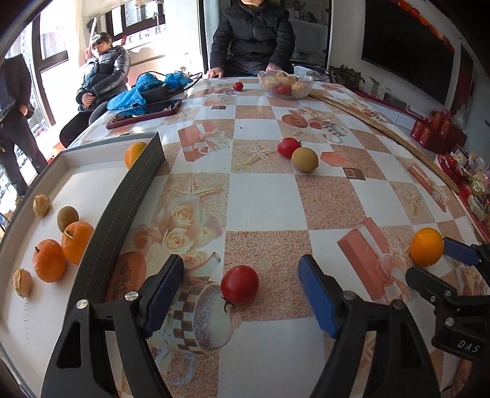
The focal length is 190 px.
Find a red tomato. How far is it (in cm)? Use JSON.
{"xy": [240, 281], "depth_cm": 9.8}
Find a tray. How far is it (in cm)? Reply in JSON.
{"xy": [91, 178], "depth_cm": 18.4}
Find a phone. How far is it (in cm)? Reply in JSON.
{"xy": [160, 109], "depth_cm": 30.3}
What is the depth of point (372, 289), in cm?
10.3
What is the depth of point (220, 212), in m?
0.150
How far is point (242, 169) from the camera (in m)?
0.184
